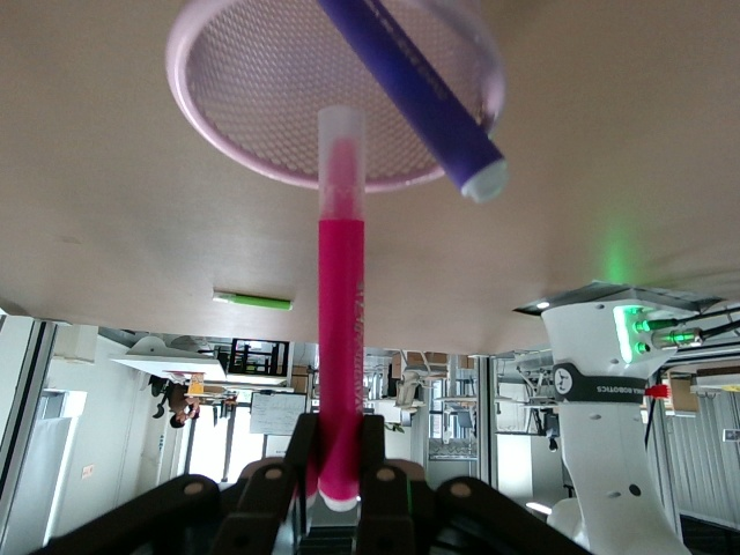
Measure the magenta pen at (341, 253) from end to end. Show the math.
True span ~ 12.5 cm
Edge pixels: (340, 510), (342, 106)
Span in pixels = sqrt((342 - 340)**2 + (510 - 106)**2) = 404 px
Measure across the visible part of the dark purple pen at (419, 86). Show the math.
True span ~ 1.3 cm
Edge pixels: (395, 105), (436, 74)
Span in pixels = sqrt((436 - 395)**2 + (105 - 74)**2) = 51 px
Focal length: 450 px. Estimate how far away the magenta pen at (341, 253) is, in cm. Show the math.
Distance = focal length * true span / span in pixels = 450 * 12.5 / 404 = 13.9 cm
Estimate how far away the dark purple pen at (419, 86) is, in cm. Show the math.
Distance = focal length * true span / span in pixels = 450 * 1.3 / 51 = 11.5 cm
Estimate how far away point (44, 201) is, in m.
0.413
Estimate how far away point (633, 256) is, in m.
0.484
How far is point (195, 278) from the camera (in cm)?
64.8
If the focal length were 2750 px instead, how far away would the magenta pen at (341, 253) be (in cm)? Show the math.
Distance = focal length * true span / span in pixels = 2750 * 12.5 / 404 = 85.1 cm
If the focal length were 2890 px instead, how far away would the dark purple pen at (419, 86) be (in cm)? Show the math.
Distance = focal length * true span / span in pixels = 2890 * 1.3 / 51 = 73.7 cm
